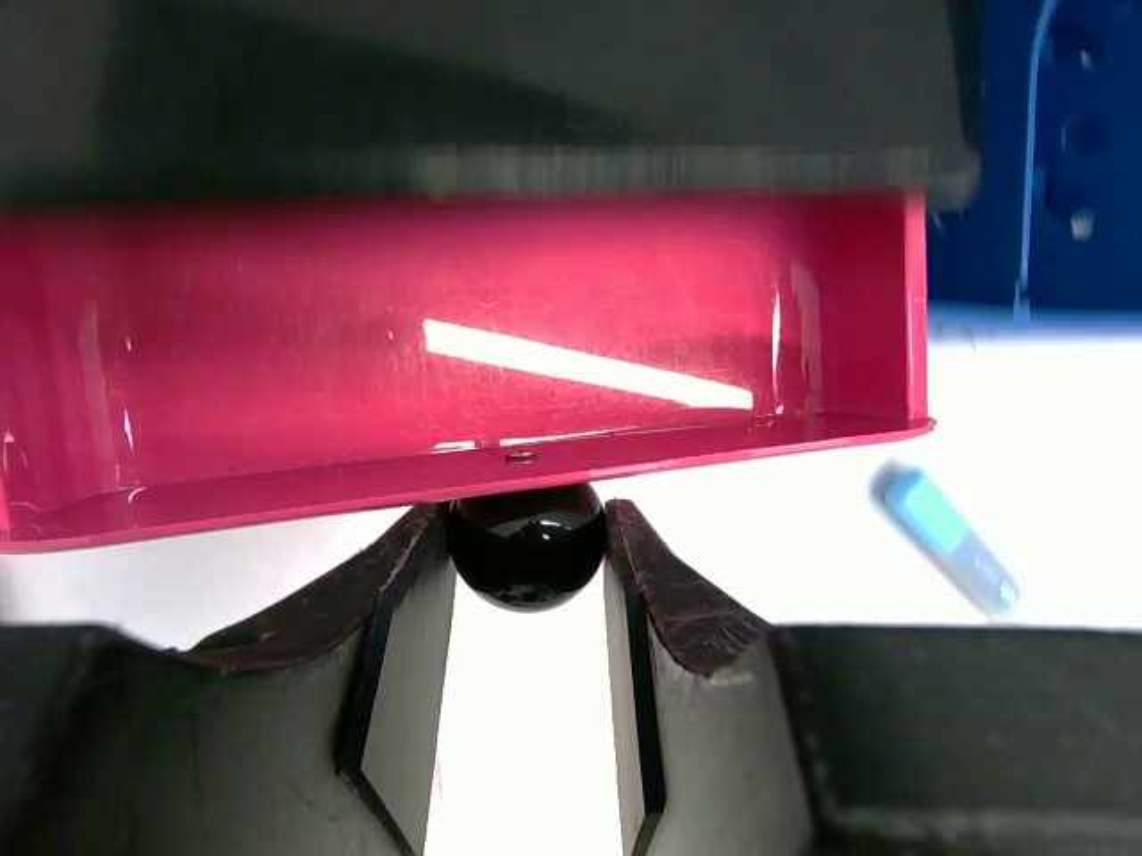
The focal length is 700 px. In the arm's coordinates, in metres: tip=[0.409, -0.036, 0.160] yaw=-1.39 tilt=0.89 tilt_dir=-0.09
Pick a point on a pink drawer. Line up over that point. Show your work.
Pink drawer: pixel (463, 357)
Spot straight below the gripper: (532, 513)
Offset right in the image ~ -0.014 m
Offset up in the image ~ 0.033 m
Image right, in the arm's axes = (cos(yaw), sin(yaw)) = (cos(-1.39), sin(-1.39)) = (0.180, -0.984)
Image up, in the arm's axes = (-sin(yaw), cos(yaw)) = (0.984, 0.180)
Move = offset right * image right + offset up * image up = -0.014 * (0.180, -0.984) + 0.033 * (0.984, 0.180) = (0.030, 0.020) m
New position = tip + move = (0.409, -0.036) + (0.030, 0.020) = (0.439, -0.016) m
Distance to move = sqrt(0.030**2 + 0.020**2) = 0.036 m
Lined up before moving (within 0.02 m)? 0.036 >= 0.02, so no
